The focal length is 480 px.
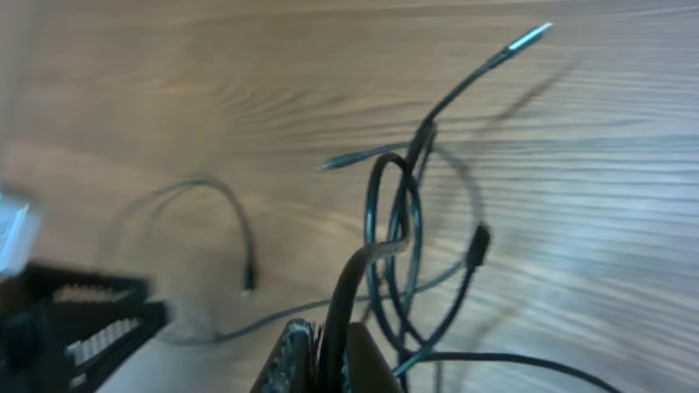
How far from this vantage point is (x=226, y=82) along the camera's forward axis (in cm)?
55.8

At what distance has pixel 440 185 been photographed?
41.8cm

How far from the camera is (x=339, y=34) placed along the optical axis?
0.49 meters

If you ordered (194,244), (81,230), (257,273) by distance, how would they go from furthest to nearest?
1. (81,230)
2. (194,244)
3. (257,273)

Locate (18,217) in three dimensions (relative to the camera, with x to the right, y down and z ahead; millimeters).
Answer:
(-168, 11, 237)

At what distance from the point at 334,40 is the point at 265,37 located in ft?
0.31

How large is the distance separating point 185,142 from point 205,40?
133mm

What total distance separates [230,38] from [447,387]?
1.463ft

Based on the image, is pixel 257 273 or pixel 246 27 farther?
pixel 246 27

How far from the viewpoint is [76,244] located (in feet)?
2.17

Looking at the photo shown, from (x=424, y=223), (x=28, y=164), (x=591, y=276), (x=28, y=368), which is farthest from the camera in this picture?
(x=28, y=164)

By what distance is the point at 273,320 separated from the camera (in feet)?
1.59

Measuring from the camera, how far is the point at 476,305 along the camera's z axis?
391 millimetres

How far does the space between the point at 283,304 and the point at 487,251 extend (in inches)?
8.24

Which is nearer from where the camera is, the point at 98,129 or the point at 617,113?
the point at 617,113

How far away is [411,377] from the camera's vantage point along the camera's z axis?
0.41 metres

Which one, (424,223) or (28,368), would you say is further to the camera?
(424,223)

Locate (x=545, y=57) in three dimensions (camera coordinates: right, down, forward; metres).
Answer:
(0.161, -0.114, 0.386)

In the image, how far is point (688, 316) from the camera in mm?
324

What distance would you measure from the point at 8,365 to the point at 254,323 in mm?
267

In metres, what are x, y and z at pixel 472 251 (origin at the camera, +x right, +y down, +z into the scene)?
(0.101, 0.045, 0.398)

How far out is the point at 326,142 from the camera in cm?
48.0

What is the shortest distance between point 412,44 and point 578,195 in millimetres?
201
